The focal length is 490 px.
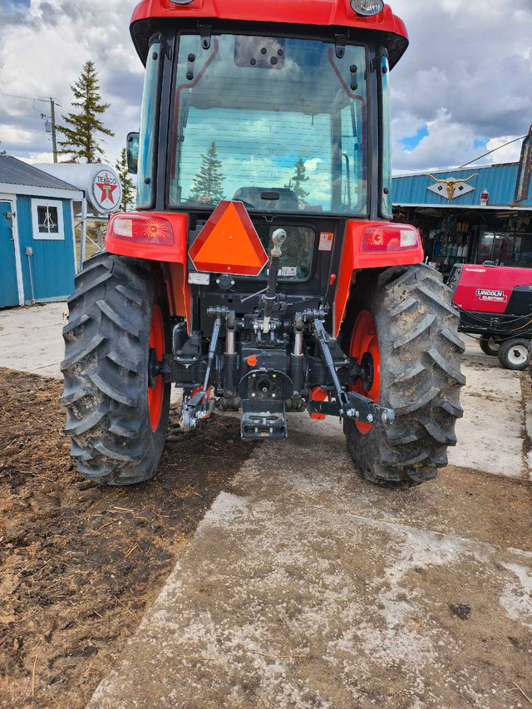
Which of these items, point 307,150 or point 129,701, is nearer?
point 129,701

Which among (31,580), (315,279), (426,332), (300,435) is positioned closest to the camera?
(31,580)

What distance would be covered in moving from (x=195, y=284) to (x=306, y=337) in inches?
31.9

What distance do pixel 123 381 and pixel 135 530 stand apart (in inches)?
31.9

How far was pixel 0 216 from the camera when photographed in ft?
33.0

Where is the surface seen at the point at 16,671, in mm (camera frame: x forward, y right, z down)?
(1790, -916, 1162)

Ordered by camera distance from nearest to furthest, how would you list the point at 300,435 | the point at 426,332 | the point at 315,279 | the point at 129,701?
the point at 129,701 < the point at 426,332 < the point at 315,279 < the point at 300,435

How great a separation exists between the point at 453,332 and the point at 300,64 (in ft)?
5.95

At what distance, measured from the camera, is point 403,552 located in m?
2.60

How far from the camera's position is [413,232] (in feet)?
9.25

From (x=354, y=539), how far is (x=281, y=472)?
2.89ft

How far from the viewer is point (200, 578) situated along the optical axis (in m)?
2.29

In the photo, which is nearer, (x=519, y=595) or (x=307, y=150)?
(x=519, y=595)

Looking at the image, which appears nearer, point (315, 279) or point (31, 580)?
point (31, 580)

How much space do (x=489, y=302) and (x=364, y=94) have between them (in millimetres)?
4809

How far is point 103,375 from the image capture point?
2617 mm

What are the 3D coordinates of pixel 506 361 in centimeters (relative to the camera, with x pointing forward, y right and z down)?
(702, 346, 10)

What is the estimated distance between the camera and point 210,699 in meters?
1.71

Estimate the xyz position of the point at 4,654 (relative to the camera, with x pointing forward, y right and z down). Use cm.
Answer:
(185, -99, 114)

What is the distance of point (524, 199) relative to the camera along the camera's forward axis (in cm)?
1205

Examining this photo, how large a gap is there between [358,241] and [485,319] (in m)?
4.87

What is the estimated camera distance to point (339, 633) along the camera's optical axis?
203 centimetres

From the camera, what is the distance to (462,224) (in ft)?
47.1
